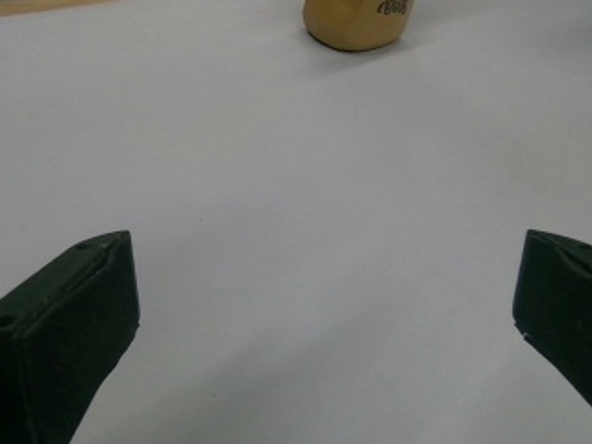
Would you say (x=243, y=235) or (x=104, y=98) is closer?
(x=243, y=235)

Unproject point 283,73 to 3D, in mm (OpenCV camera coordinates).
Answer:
(-9, -103, 277)

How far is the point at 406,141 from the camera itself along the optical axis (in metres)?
0.233

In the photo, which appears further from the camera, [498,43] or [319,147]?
[498,43]

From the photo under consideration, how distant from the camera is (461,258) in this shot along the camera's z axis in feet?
0.575

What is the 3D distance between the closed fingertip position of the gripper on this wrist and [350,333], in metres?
0.047

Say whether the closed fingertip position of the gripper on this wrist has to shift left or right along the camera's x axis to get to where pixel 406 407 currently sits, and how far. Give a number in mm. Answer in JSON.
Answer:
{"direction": "right", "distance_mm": 29}

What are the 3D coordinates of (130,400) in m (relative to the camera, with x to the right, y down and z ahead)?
(-0.051, 0.055, 0.121)

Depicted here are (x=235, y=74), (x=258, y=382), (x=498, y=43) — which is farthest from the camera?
(x=498, y=43)

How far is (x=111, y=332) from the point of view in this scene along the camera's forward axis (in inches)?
3.10

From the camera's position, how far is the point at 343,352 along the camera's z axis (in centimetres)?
14.0

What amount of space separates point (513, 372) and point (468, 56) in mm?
268

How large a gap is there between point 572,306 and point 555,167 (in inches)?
7.40

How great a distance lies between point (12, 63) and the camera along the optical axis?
25.2 centimetres

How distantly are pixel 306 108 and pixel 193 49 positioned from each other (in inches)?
4.18

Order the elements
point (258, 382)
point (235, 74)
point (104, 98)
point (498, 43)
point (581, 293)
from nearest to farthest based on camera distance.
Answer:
point (581, 293) < point (258, 382) < point (104, 98) < point (235, 74) < point (498, 43)

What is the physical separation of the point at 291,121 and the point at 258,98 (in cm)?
3.0

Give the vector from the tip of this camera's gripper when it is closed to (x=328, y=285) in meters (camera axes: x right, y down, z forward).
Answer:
(0.007, 0.018, 0.045)

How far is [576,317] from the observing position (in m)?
0.074

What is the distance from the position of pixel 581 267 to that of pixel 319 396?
0.085 metres

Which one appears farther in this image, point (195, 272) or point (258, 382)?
point (195, 272)

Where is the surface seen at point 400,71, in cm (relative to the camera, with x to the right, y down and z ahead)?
(7.6, -11.0, 29.4)

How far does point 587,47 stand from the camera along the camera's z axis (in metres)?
0.361

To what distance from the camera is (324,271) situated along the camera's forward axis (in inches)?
6.43

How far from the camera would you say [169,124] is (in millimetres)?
222

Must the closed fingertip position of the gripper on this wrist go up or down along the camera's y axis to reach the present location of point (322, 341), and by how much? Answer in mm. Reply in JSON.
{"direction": "down", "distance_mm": 35}

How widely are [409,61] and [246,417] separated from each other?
27.8 cm
